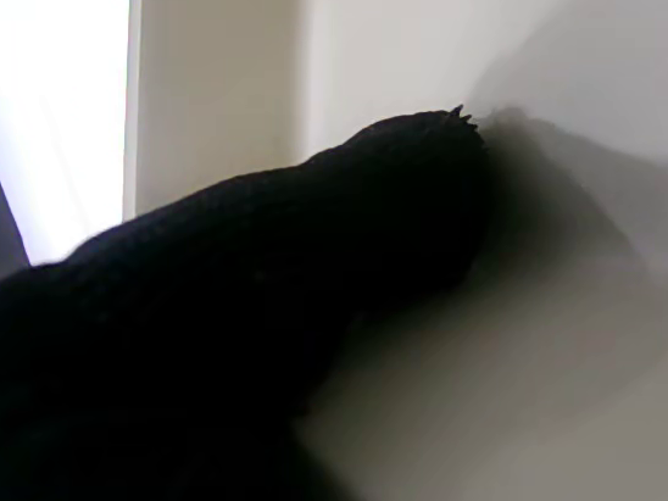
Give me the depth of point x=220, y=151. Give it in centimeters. 16.2 centimeters
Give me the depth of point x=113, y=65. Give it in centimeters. 52.0 centimeters
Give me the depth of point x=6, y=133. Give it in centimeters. 74.1 centimeters
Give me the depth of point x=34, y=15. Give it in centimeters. 65.5 centimeters
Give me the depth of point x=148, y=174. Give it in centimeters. 15.9 centimeters
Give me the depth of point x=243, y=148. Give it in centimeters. 16.3 centimeters
